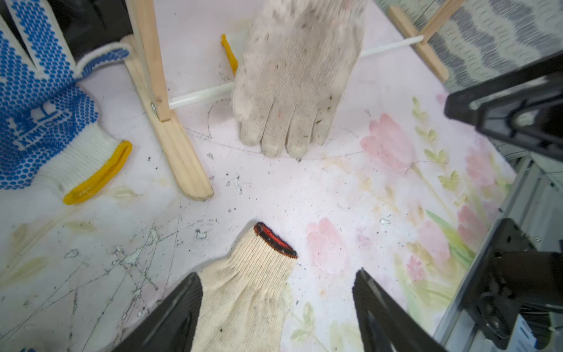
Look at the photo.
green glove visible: 0
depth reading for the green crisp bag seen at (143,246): Not visible
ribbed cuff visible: 1
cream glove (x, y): (244,292)
